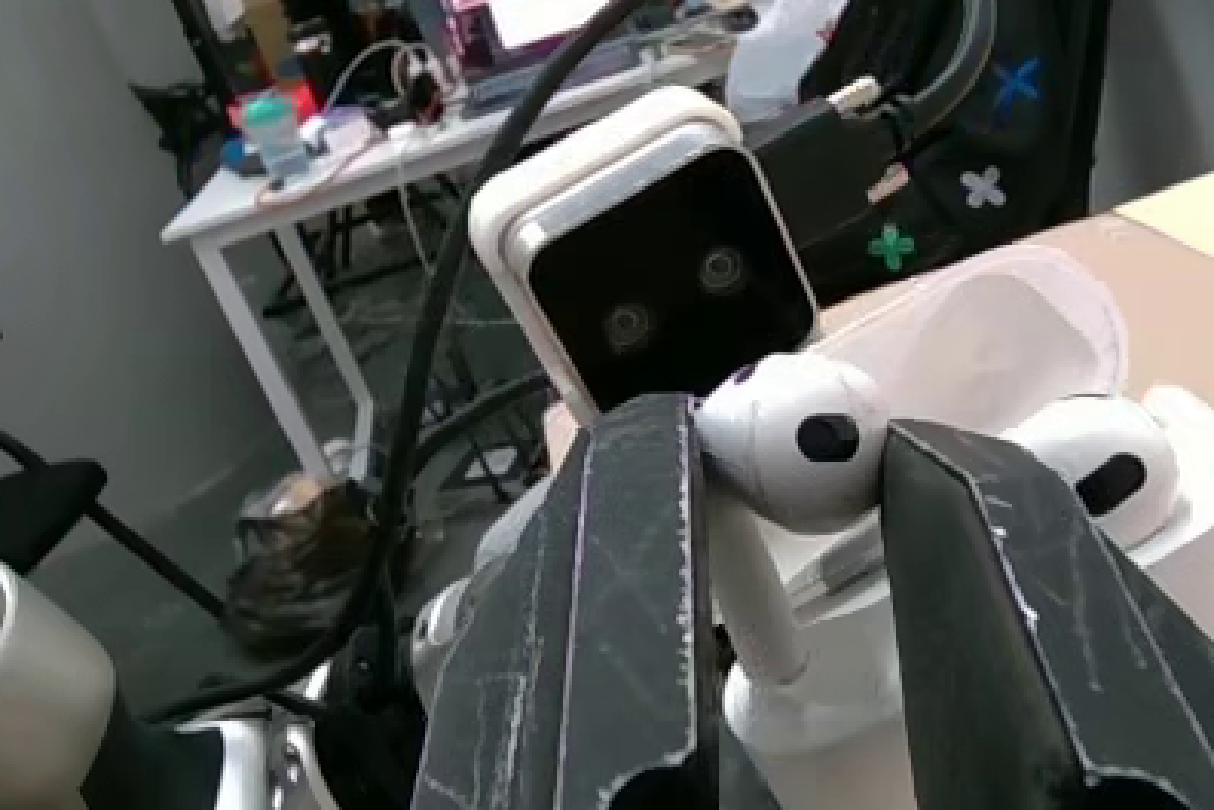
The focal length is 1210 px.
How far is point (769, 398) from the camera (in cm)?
9.9
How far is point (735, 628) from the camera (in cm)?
13.8
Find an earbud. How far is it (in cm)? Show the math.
Position in the image: (796, 426)
Endpoints: (778, 523), (801, 356)
Span in the image = sqrt((801 - 778)**2 + (523 - 356)**2) = 169 px
Actual span ~ 1.4 cm
Depth = focal length * actual span / span in the image = 1210 * 1.4 / 169 = 10.0 cm
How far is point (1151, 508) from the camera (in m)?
0.15
